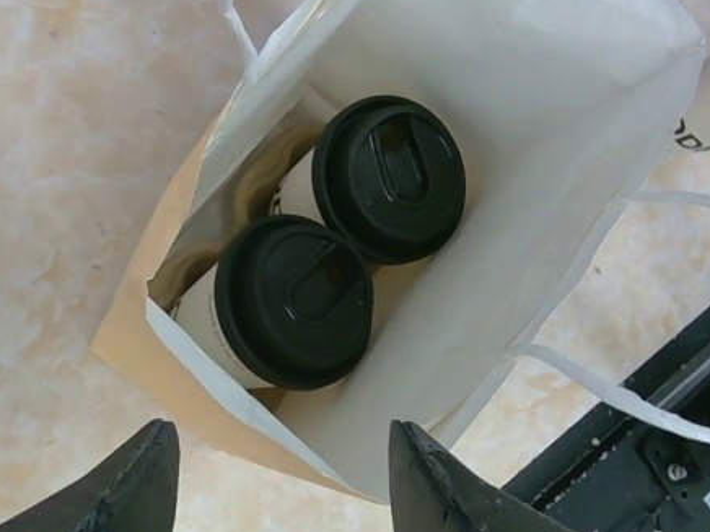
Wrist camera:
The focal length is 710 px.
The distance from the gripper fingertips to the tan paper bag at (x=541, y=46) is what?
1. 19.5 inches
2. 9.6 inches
2
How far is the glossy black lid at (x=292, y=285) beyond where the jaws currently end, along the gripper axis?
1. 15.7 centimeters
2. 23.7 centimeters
1
